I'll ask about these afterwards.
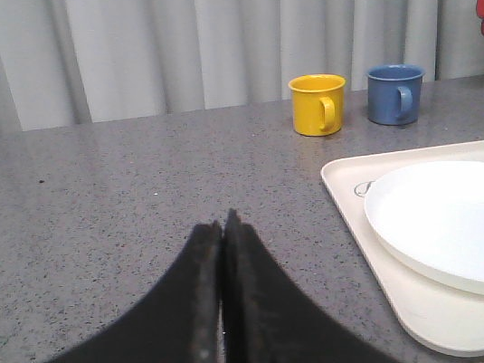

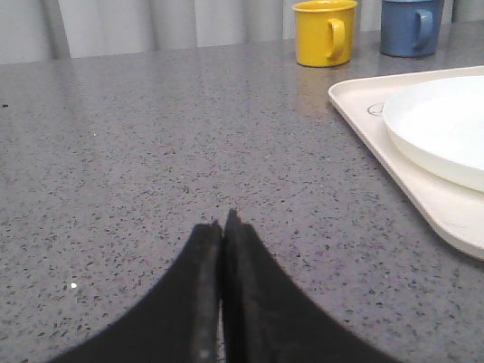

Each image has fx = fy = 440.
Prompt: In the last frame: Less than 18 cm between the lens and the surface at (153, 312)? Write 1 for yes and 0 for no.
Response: 1

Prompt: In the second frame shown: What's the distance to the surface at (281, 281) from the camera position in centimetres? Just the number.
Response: 9

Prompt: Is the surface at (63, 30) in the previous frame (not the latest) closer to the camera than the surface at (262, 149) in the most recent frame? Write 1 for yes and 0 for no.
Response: 0

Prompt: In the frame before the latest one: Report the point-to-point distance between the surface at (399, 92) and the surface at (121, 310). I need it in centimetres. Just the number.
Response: 44

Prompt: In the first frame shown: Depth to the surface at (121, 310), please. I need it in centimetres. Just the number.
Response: 35

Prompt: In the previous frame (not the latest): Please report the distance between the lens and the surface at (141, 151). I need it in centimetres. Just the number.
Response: 61

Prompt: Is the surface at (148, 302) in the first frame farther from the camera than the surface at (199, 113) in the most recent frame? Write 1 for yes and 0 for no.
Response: 0

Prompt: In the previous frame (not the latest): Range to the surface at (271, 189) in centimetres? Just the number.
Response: 49

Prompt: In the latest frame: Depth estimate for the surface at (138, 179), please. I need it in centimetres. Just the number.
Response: 31

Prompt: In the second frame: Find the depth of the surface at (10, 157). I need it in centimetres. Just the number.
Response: 36

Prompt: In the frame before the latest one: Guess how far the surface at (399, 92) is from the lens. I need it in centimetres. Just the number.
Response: 58

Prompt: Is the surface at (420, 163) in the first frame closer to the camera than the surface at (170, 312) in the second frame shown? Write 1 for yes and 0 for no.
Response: 0

